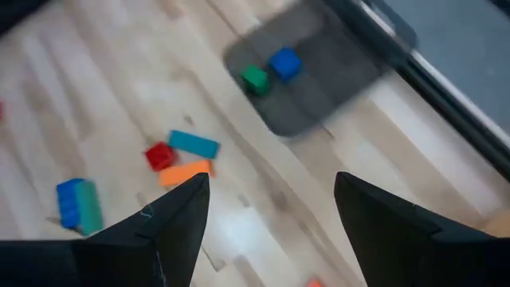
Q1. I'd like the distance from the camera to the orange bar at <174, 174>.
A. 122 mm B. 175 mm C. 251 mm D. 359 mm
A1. D

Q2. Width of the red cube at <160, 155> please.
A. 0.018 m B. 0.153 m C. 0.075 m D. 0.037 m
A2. D

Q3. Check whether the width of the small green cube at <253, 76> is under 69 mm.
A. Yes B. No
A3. A

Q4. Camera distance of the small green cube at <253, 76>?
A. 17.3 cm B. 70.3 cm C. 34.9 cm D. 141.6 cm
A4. C

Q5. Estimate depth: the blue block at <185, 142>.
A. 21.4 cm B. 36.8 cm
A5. B

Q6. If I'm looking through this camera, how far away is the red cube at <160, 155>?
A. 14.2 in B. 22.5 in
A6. A

